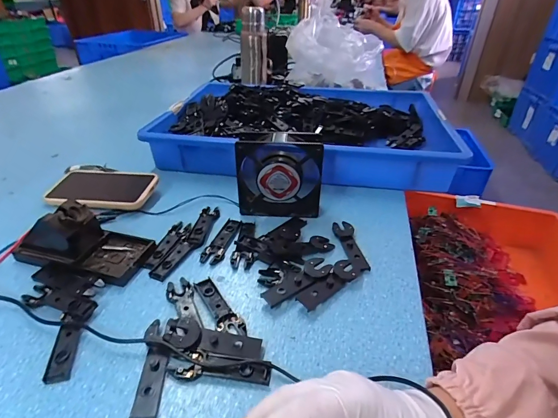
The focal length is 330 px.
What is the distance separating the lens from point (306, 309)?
0.36m

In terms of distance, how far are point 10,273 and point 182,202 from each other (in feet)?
0.75

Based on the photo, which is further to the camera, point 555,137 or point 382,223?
point 555,137

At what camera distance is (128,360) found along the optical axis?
1.033 ft

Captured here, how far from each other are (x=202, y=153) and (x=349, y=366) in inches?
16.24

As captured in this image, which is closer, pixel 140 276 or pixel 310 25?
pixel 140 276

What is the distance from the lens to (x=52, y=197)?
520mm

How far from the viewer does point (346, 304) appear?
1.218 ft

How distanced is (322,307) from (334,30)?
0.88 meters

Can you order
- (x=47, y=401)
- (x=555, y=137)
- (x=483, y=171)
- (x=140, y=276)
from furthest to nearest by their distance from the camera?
(x=555, y=137) > (x=483, y=171) > (x=140, y=276) > (x=47, y=401)

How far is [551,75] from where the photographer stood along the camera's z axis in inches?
83.44

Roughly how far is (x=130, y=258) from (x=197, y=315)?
13.0 cm

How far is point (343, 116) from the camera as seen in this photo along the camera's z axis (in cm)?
72.1

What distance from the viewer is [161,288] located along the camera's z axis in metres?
0.39

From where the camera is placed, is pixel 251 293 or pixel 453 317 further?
pixel 453 317

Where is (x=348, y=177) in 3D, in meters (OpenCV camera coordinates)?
(0.118, -0.054, 0.571)

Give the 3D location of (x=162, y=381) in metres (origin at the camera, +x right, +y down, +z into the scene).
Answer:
(-0.103, 0.152, 0.294)

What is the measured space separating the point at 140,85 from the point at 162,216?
1105 millimetres

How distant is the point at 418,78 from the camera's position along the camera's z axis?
1.78 metres

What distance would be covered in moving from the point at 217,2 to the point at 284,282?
7.837 ft

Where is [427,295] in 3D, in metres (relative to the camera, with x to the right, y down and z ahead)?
(0.317, 0.186, 0.717)

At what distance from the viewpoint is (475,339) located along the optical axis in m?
0.63

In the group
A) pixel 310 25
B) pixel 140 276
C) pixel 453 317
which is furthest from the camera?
pixel 310 25
